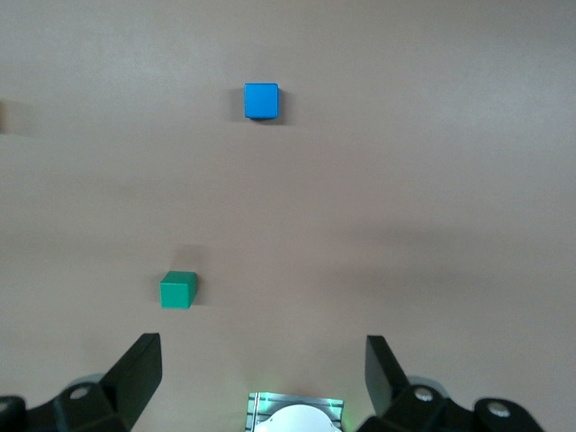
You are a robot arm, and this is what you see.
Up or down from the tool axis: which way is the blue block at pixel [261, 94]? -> up
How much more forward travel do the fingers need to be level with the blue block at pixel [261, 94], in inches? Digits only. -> 14.9
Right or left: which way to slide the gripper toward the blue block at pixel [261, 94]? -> left
